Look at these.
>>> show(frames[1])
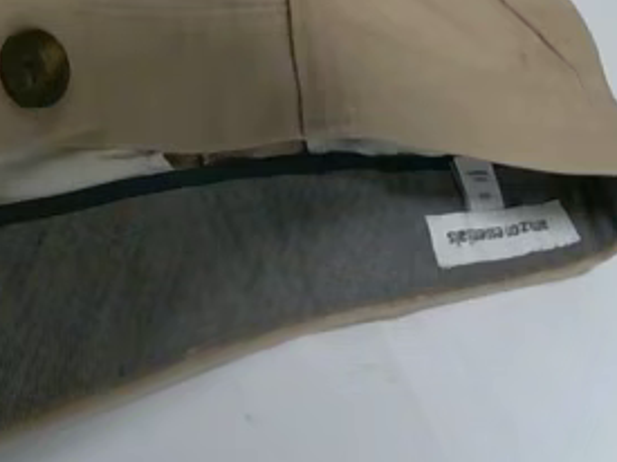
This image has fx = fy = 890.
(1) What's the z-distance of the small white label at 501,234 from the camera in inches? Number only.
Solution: 11.9
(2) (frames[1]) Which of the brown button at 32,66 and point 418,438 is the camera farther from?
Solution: point 418,438
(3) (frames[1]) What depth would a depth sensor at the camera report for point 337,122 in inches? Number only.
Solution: 10.8
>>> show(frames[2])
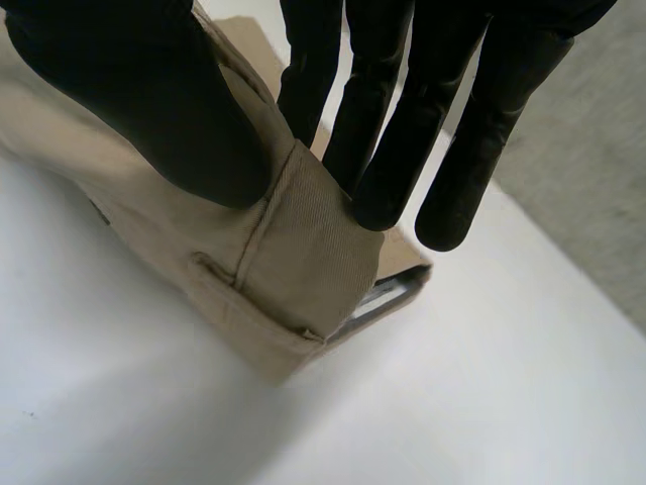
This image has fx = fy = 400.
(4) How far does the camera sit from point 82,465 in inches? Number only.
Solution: 7.2
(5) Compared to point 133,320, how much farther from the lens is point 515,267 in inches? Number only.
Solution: 12.2
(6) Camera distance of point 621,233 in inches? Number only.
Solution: 25.1
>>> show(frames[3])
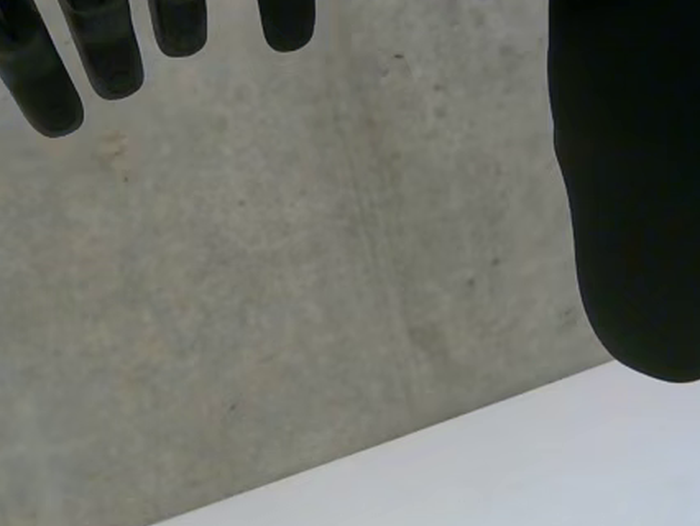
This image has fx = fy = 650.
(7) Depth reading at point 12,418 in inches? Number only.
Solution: 25.8
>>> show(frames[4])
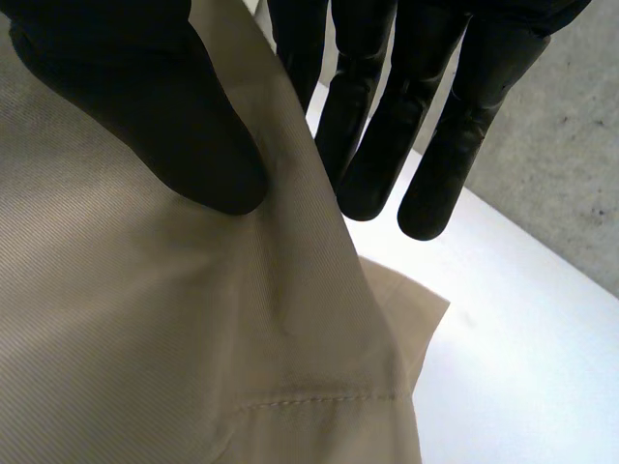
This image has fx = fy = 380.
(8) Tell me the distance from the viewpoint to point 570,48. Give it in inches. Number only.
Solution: 19.8
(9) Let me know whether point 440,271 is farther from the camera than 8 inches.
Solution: yes
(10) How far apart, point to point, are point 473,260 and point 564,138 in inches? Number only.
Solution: 11.0
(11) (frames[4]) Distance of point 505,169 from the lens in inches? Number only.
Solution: 22.7
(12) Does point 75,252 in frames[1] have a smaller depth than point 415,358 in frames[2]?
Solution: yes
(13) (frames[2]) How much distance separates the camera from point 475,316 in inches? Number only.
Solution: 16.4
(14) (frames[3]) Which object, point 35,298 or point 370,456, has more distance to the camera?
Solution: point 370,456
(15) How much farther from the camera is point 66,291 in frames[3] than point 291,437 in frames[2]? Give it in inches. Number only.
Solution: 16.5
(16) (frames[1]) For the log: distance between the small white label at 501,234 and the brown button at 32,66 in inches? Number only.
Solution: 6.5
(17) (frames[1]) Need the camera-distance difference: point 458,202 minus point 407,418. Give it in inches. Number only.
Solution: 1.9
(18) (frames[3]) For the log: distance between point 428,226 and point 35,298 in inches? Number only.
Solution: 17.2
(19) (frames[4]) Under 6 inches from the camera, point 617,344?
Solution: no
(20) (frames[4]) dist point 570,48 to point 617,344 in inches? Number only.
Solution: 15.0
